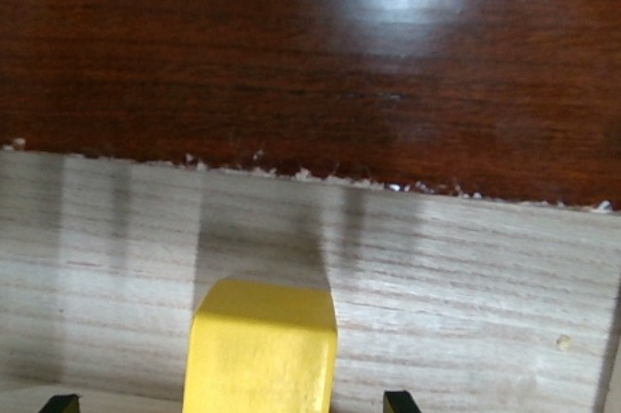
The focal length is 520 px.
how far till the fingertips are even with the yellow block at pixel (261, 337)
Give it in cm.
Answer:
0.6 cm
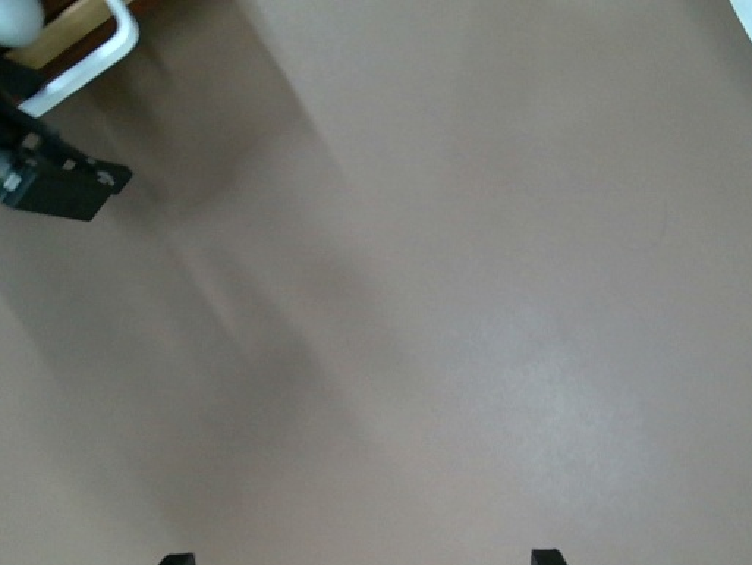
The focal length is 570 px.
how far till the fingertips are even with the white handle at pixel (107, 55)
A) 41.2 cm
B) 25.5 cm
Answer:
B
